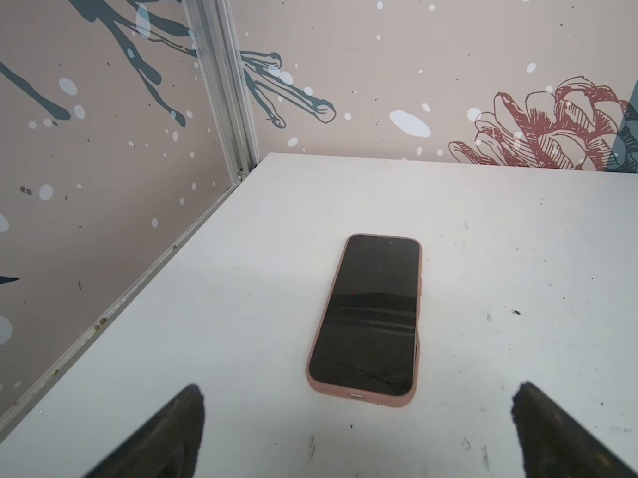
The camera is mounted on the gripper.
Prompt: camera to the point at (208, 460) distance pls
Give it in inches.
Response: Looks like 7.6in.

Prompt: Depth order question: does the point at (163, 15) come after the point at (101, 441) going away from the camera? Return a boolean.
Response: true

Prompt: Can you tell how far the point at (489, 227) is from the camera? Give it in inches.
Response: It's roughly 12.6in from the lens.

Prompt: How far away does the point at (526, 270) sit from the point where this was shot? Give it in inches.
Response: Maybe 10.6in.

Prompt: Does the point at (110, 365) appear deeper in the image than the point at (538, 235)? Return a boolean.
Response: false

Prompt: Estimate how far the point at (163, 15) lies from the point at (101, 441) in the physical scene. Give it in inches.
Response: 15.7in or so.

